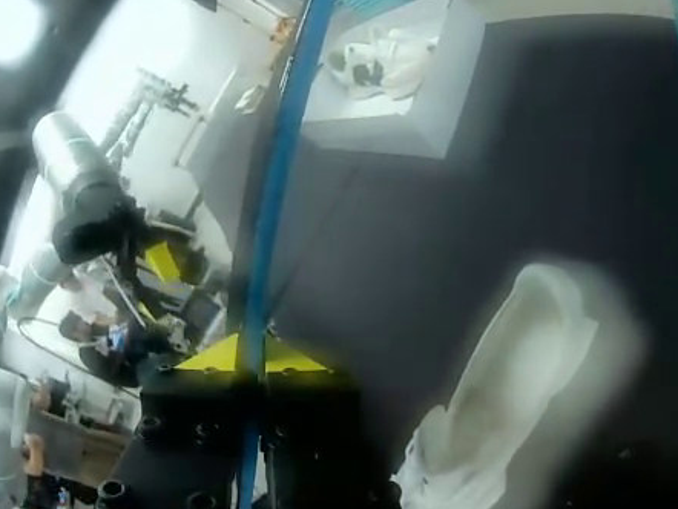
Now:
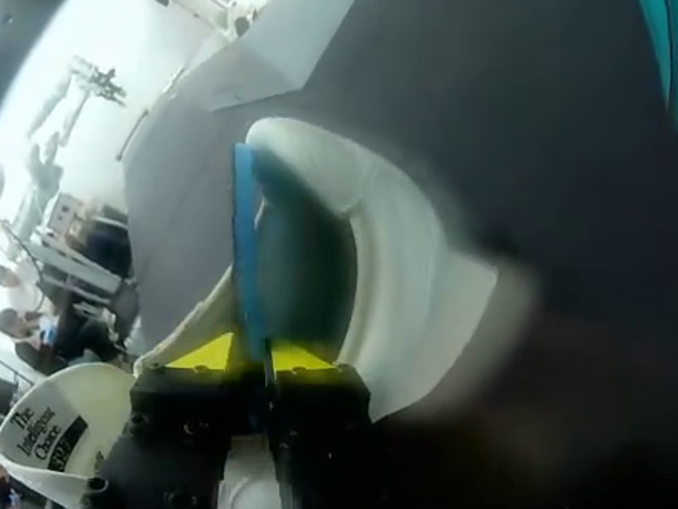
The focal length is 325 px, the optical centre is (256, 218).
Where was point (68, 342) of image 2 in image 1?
[137, 349]
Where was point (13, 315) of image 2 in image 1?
[76, 319]
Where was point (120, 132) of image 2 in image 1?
[177, 139]
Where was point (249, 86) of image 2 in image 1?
[388, 143]
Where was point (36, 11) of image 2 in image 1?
[82, 21]
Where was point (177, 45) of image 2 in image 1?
[228, 51]
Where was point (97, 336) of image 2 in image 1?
[161, 341]
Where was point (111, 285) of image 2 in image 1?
[181, 293]
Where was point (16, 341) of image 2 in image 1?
[80, 345]
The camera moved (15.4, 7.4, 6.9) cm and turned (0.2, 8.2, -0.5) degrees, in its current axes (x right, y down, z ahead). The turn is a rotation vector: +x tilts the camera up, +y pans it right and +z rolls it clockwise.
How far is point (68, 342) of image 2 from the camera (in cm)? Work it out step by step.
Match in image 1: (137, 349)
Lens distortion: too large to triangulate
Estimated depth ≈ 201.4 cm
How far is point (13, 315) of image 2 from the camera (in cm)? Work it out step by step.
Match in image 1: (76, 319)
Lens distortion: too large to triangulate
Estimated depth ≈ 187.7 cm
